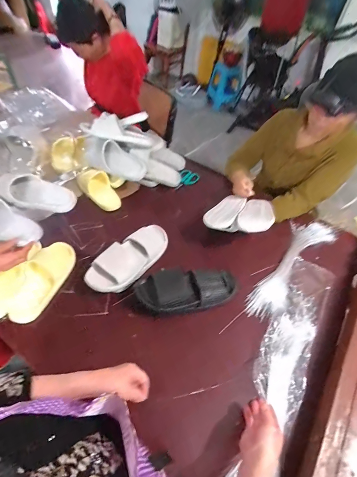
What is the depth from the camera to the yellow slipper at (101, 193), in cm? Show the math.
Edge pixels: (87, 169), (109, 212)
Actual size parallel to the image plane ≈ 18.7 cm
Apparent size = sqrt((109 - 87)^2 + (212 - 169)^2) = 48 px
Focal length ≈ 250 px
Distance from the camera = focal length * actual size / apparent size = 250 * 18.7 / 48 = 97.4 cm
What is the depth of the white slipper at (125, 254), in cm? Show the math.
Edge pixels: (91, 289), (162, 228)
Actual size parallel to the image plane ≈ 28.2 cm
Apparent size = sqrt((162 - 91)^2 + (289 - 228)^2) = 94 px
Distance from the camera = focal length * actual size / apparent size = 250 * 28.2 / 94 = 75.0 cm
